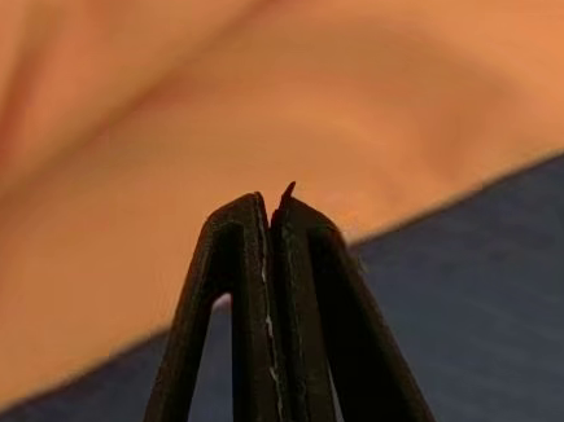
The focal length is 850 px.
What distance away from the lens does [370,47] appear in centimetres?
14.8

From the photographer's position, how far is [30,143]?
132mm

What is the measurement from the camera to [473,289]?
17.1 centimetres

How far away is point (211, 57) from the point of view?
0.14 m

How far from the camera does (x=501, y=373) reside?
182 millimetres

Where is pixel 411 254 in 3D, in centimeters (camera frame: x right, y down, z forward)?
(2.4, 0.9, 16.5)

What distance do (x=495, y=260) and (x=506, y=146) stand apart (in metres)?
0.02

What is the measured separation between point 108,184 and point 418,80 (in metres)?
0.06

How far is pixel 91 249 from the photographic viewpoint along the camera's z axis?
0.458 feet

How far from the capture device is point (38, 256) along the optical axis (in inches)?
5.41

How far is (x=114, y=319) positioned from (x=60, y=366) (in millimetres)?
12

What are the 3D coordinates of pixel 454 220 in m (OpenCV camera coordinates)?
(0.032, 0.002, 0.167)

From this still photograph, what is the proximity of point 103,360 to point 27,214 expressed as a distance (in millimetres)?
29

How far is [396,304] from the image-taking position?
6.57 inches

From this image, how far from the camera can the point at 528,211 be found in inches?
6.74

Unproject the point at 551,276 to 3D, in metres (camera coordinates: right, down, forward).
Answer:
(0.054, 0.014, 0.178)
